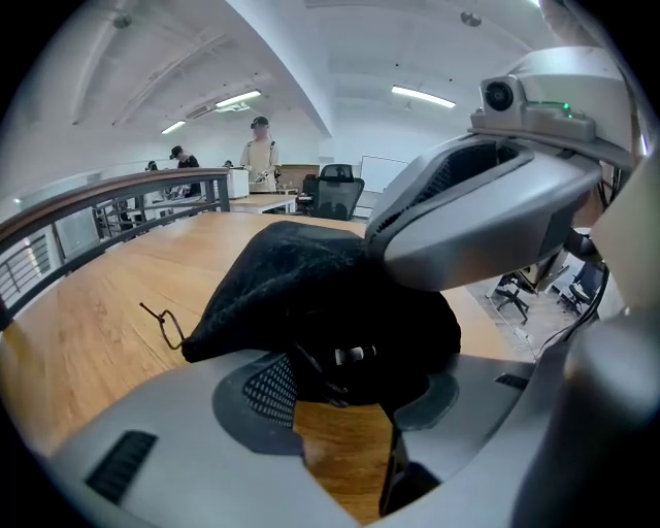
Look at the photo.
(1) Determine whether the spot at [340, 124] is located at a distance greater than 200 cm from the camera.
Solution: yes
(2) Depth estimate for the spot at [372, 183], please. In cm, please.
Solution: about 373.8 cm
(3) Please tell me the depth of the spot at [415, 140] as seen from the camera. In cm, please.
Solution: about 311.1 cm
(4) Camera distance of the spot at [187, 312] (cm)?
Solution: about 14.3 cm
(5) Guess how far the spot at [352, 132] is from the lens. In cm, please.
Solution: about 329.8 cm
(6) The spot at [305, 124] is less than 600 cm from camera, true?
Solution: yes
